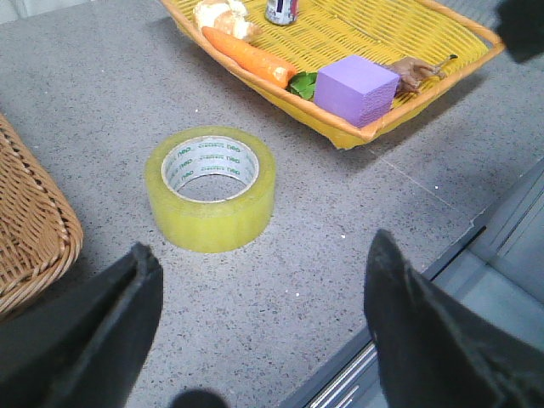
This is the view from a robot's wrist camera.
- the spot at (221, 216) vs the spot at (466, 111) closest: spot at (221, 216)
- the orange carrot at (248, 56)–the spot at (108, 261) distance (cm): 27.6
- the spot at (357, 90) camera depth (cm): 39.4
